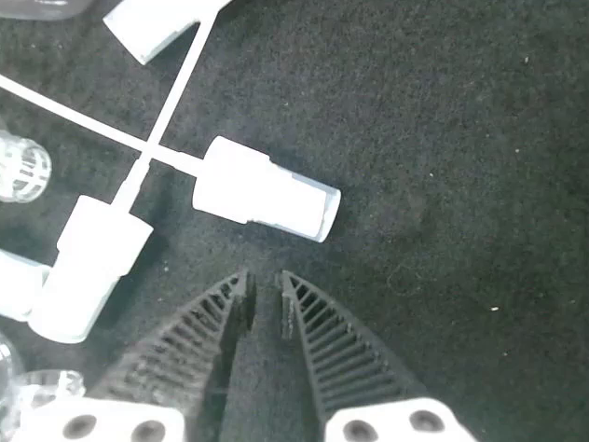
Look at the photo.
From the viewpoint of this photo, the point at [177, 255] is 139 millimeters away.
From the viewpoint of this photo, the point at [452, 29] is 139 millimeters away.
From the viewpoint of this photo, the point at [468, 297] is 135 millimeters away.
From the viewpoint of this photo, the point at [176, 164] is 139 millimeters away.
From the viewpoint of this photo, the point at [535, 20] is 138 millimeters away.
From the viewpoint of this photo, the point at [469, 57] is 139 millimeters away.
